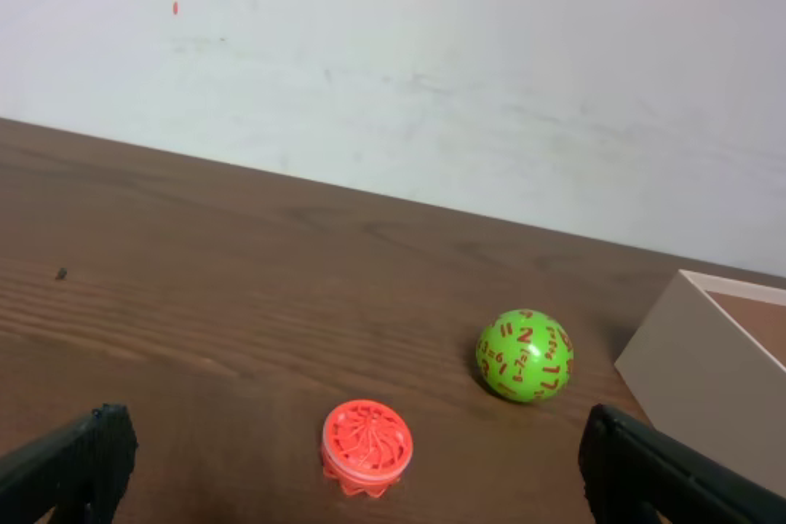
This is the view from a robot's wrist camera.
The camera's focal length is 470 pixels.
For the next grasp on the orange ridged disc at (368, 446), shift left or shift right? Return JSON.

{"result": "right"}

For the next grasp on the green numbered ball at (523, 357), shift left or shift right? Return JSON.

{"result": "right"}

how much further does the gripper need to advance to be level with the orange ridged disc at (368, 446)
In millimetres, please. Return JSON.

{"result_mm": 119}

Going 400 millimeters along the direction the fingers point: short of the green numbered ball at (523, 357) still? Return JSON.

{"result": false}

